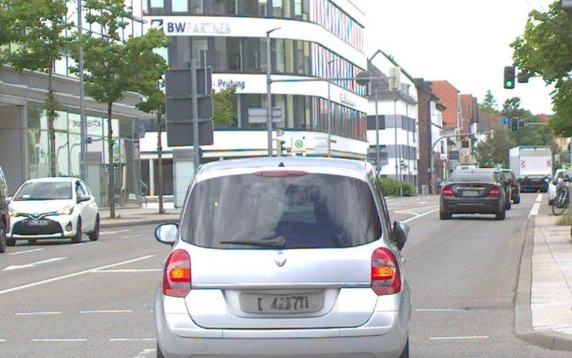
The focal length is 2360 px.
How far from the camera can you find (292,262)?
14.6 metres

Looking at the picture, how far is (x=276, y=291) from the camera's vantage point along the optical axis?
14.5 metres

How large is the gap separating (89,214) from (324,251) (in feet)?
125

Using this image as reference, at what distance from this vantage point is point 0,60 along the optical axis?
6184 centimetres

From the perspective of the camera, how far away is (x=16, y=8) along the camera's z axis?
2388 inches

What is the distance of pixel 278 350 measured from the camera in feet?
47.5

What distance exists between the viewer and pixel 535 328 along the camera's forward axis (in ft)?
69.6

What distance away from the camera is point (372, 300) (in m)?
14.6

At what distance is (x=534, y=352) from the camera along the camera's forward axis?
18.8 meters

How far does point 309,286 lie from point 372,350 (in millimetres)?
548

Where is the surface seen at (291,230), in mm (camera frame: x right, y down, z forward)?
(38, 320, 14650)

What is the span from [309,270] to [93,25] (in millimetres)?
58562

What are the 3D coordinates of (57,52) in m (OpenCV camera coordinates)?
(-6.93, -3.79, 71.46)

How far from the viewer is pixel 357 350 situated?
14.5m

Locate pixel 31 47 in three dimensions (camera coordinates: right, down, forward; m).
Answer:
(-7.76, -3.99, 72.08)
